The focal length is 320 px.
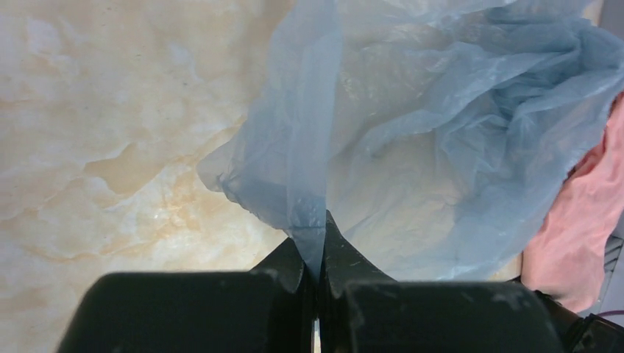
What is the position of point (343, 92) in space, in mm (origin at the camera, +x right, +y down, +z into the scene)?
(20, -66, 249)

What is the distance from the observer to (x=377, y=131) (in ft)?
0.86

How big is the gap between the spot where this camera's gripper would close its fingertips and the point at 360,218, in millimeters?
154

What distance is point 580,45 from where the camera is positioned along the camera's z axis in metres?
0.23

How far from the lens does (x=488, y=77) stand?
24.8cm

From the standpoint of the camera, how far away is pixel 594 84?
22.4 centimetres

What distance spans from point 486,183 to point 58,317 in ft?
1.09

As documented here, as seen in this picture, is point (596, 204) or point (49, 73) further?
point (596, 204)

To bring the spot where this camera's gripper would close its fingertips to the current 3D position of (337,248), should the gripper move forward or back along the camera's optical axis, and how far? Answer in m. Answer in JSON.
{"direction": "back", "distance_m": 0.053}

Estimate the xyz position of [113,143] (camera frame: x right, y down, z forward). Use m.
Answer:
(-0.122, -0.020, 0.189)

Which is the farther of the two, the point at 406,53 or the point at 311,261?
the point at 406,53

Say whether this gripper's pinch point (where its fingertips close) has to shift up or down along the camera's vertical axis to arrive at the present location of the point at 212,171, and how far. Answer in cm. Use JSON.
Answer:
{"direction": "up", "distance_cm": 2.3}

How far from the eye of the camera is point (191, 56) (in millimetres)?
195

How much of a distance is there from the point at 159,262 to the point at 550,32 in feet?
1.10

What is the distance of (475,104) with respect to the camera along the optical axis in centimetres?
27.2

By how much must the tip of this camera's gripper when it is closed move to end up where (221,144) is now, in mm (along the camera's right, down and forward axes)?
(-66, -41, 69)

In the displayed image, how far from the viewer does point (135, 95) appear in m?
0.19

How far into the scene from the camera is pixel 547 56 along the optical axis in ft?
0.79

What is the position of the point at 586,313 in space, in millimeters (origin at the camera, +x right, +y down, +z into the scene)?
(549, 279, 640)

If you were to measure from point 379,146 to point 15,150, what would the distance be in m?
0.24

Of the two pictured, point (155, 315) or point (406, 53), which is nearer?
point (155, 315)

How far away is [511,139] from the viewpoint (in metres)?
0.26

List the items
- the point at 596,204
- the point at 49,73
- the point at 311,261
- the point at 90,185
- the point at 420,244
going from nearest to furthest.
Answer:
the point at 311,261 → the point at 49,73 → the point at 90,185 → the point at 420,244 → the point at 596,204

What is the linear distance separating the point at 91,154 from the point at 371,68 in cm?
20.3

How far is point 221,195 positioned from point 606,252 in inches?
30.62

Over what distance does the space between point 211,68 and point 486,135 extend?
0.745ft

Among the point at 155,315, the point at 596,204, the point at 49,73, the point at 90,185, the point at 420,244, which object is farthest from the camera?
the point at 596,204
